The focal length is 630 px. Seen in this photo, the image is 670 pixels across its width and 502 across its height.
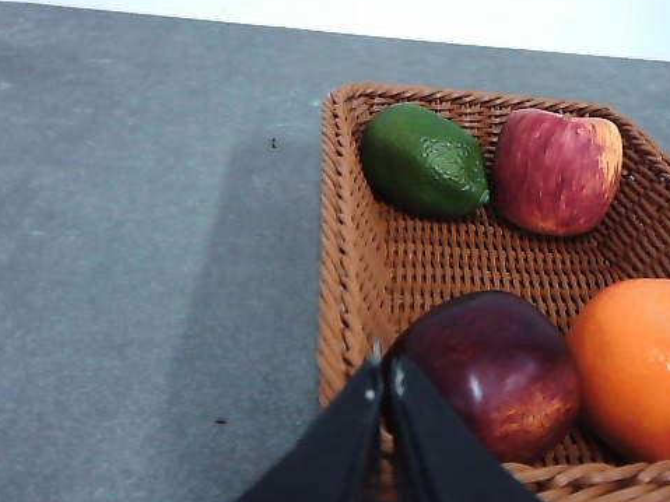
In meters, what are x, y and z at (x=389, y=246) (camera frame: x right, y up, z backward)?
(0.030, 0.002, -0.345)

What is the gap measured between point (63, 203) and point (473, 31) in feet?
1.62

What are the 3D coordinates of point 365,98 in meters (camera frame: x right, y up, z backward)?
(0.019, 0.096, -0.396)

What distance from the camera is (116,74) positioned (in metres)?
0.54

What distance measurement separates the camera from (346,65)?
616 millimetres

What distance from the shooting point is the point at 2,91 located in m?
0.50

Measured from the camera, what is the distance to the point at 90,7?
675 millimetres

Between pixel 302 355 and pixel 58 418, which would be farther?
pixel 302 355

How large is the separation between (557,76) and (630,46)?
0.14 m

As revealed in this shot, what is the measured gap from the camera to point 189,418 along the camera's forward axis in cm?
26.1

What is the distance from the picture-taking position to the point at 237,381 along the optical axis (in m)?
0.28

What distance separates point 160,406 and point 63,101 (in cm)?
31.3

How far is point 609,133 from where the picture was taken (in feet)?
1.09

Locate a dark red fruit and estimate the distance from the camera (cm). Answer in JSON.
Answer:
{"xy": [487, 371], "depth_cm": 19.6}

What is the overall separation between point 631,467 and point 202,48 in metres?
0.55

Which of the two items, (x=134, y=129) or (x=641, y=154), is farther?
(x=134, y=129)

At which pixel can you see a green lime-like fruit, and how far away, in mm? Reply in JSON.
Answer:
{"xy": [423, 160], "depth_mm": 343}

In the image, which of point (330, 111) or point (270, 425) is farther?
point (330, 111)

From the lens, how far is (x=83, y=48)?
586 mm

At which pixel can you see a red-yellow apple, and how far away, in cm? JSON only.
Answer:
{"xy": [557, 172], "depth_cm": 32.5}
